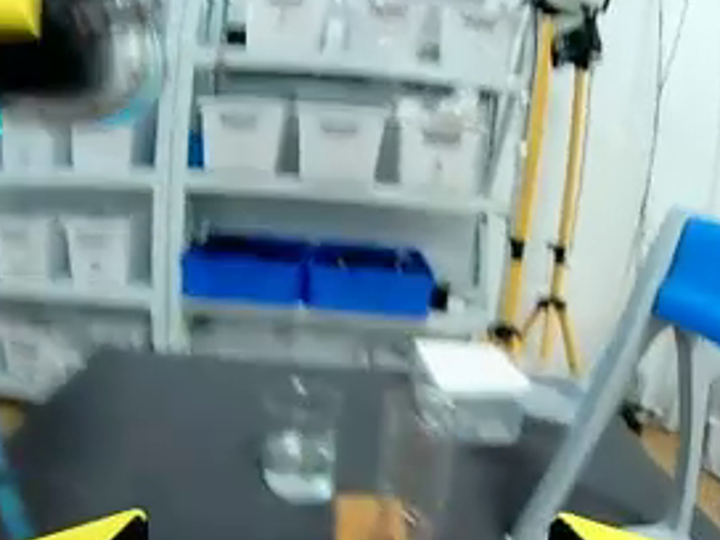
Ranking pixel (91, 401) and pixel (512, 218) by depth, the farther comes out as pixel (512, 218).
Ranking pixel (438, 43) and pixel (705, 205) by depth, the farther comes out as pixel (705, 205).
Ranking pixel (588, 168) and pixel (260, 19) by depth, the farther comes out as pixel (588, 168).
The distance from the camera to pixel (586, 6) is 5.2 feet.
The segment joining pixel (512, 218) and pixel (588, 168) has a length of 2.7 feet.
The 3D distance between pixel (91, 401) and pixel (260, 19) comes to 4.9 feet.
